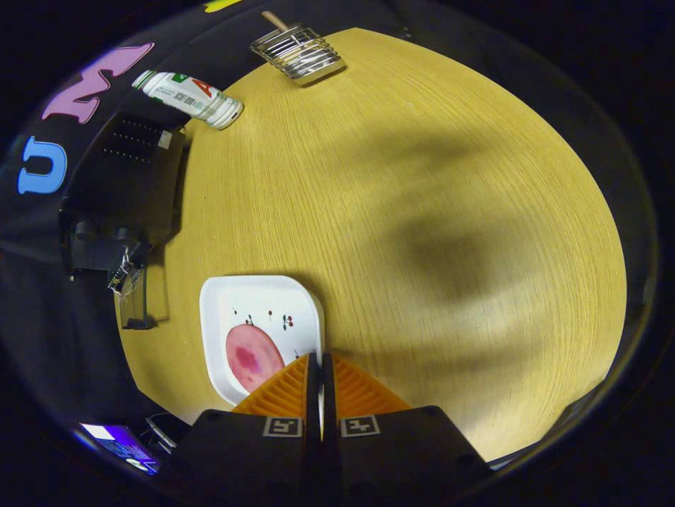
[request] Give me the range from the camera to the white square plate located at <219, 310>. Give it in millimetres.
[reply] 212 millimetres
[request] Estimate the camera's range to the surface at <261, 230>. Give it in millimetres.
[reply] 211 millimetres
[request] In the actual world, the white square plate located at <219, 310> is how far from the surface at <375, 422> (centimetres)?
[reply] 20.6 centimetres
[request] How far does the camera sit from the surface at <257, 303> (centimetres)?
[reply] 19.2 centimetres
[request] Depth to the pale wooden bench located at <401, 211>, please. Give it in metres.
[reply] 0.154 metres
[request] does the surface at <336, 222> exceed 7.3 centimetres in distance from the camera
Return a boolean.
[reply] true
